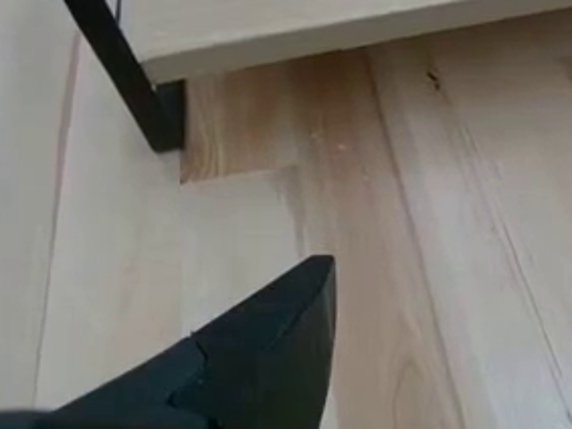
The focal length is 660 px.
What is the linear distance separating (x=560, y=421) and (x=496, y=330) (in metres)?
0.03

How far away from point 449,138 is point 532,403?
0.10 metres

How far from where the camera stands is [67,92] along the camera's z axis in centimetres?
29.4

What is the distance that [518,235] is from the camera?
213mm

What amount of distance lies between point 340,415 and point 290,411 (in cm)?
11.5

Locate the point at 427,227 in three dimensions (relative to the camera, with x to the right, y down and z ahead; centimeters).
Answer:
(4.8, 0.5, 22.2)

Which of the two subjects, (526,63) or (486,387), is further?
(526,63)

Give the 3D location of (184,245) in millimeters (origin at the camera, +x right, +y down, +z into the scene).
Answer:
(-33, 10, 239)

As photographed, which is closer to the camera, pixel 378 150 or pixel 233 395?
pixel 233 395

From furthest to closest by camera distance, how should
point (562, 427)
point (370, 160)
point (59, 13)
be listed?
1. point (59, 13)
2. point (370, 160)
3. point (562, 427)

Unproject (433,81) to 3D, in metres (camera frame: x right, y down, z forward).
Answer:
(0.059, -0.053, 0.259)

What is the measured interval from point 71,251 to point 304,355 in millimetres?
174

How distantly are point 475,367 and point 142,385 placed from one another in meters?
0.14

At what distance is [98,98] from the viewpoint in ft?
0.94

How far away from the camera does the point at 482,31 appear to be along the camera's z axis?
0.27 metres

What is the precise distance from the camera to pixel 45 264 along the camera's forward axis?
0.807 ft

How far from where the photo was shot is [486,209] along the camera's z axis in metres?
0.22

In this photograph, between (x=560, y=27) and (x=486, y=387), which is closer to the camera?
(x=486, y=387)

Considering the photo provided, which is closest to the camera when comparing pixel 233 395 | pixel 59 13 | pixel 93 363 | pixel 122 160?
pixel 233 395

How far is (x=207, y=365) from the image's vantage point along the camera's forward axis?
0.07 m

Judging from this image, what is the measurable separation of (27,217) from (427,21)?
0.16 meters

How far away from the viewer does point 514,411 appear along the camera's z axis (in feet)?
0.60

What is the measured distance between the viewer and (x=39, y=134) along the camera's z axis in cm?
28.2
